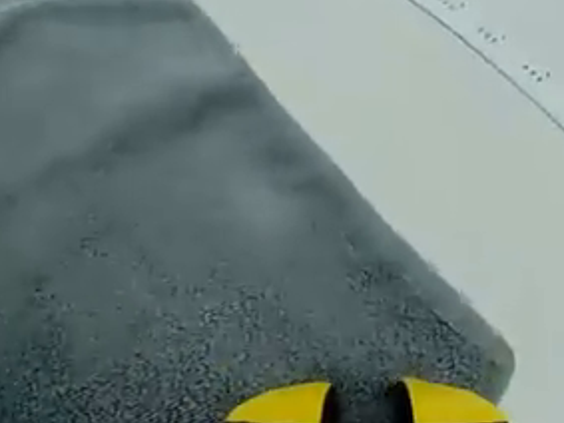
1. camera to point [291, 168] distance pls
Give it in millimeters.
approximately 161 millimeters
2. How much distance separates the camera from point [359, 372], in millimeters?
approximately 116 millimeters
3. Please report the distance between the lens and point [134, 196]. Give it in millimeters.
approximately 149 millimeters
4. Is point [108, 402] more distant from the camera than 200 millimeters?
no
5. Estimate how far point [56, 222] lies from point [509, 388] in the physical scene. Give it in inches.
approximately 6.9 inches
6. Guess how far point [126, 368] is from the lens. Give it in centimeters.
approximately 11.4 centimeters
